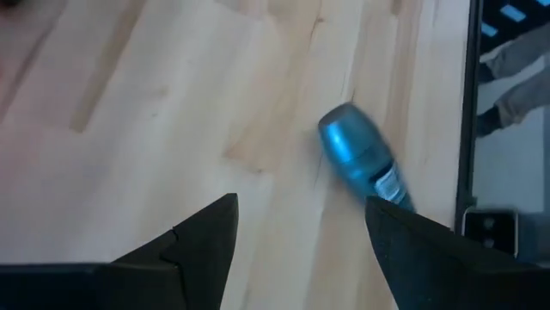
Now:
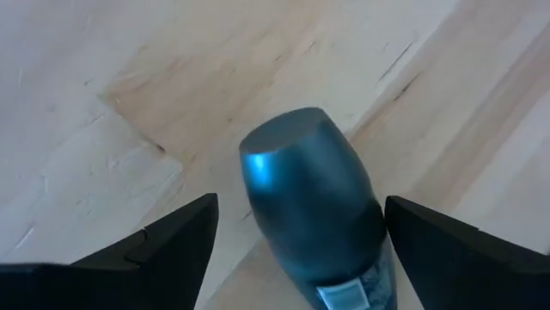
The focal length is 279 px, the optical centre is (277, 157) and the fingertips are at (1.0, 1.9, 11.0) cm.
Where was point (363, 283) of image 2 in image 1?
[394, 172]
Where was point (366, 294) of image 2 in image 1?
[394, 179]
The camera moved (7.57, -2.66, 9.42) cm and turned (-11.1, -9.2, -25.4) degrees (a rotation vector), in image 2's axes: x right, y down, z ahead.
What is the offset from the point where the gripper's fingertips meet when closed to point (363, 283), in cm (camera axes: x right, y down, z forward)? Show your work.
Match in image 1: (394, 172)
Lens distortion: small
Without the rotation = (394, 172) rotated by (11.1, 9.2, 25.4) degrees = (441, 181)
Shift in y = 181 - 283 = -102 px
Pixels from centre = 181 - 157 = 24 px
Depth = (focal length · move down - pixels from centre · move ahead) / shift = (279 · (-2.66) - 24 · 9.42) / (-102) = (-742.14 - 226.08) / (-102) = -968.22 / (-102) = 9.5 cm
Right of the camera = (x - centre x) · depth / focal length = (363 - 277) · 9.5 / 279 = 2.9 cm
Down from the camera = (y - centre y) · depth / focal length = (283 - 157) · 9.5 / 279 = 4.3 cm
Offset = (right, down, depth) - fingertips = (2.9, 4.3, 9.5) - (1.0, 1.9, 11.0) = (1.9, 2.4, -1.5) cm
If I closed now, would that point be between the fingertips? maybe
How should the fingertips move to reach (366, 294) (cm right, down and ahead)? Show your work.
Match in image 1: (394, 179)
Lens distortion: small
Without the rotation = (394, 179) rotated by (11.1, 9.2, 25.4) degrees = (437, 188)
Shift in y = 188 - 294 = -106 px
Pixels from centre = 188 - 157 = 31 px
Depth = (focal length · move down - pixels from centre · move ahead) / shift = (279 · (-2.66) - 31 · 9.42) / (-106) = (-742.14 - 292.02) / (-106) = -1034.16 / (-106) = 9.8 cm
Right of the camera = (x - centre x) · depth / focal length = (366 - 277) · 9.8 / 279 = 3.1 cm
Down from the camera = (y - centre y) · depth / focal length = (294 - 157) · 9.8 / 279 = 4.8 cm
Offset = (right, down, depth) - fingertips = (3.1, 4.8, 9.8) - (1.0, 1.9, 11.0) = (2.1, 2.9, -1.2) cm
If I closed now, would that point be between the fingertips? no
